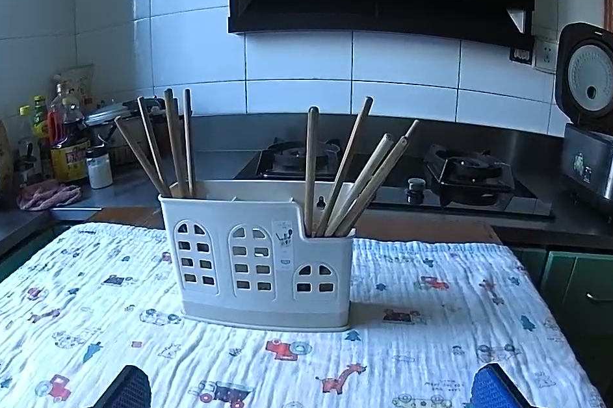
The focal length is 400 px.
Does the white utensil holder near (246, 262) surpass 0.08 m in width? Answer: yes
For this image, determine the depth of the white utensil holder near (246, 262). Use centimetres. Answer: roughly 38.7 cm
